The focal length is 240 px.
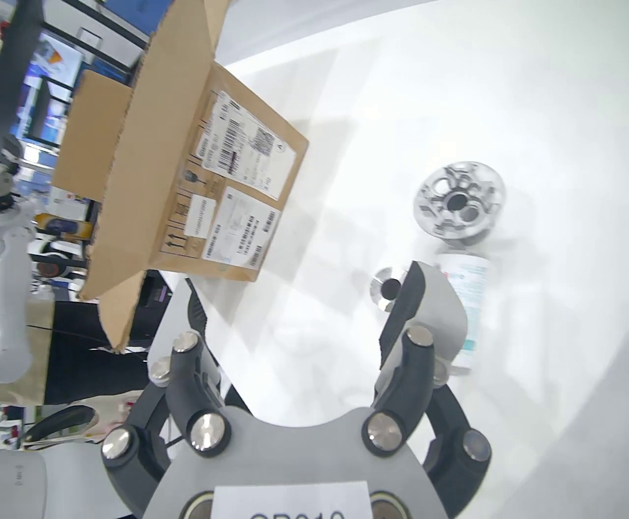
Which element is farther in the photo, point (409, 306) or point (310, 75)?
point (310, 75)

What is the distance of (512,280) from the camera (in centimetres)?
18.3

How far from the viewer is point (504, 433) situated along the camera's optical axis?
0.555 feet

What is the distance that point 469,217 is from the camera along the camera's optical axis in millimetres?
162

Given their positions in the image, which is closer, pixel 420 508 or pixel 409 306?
pixel 420 508

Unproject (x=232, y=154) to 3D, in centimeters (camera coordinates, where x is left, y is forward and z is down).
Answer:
(9.4, 26.9, -11.7)

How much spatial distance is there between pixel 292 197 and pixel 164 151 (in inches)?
7.10

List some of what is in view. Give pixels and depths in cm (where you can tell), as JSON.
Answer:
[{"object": "small metal disc", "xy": [388, 290], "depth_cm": 20.0}, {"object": "spoked metal wheel", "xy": [460, 200], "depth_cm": 16.6}, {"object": "white tube", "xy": [466, 303]}]

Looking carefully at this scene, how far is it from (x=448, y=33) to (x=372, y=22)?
12.3 cm

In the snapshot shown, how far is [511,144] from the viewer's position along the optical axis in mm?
194

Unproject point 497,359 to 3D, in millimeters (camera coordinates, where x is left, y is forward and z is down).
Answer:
(-145, 181, 80)

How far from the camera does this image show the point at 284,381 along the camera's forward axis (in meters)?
0.32

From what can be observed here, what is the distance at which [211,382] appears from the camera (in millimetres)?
75

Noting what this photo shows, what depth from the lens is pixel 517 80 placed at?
0.20 m

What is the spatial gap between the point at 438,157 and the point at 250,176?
0.700 ft

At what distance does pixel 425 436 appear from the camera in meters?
0.20

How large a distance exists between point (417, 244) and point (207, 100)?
10.12 inches

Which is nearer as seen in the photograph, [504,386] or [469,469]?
[469,469]
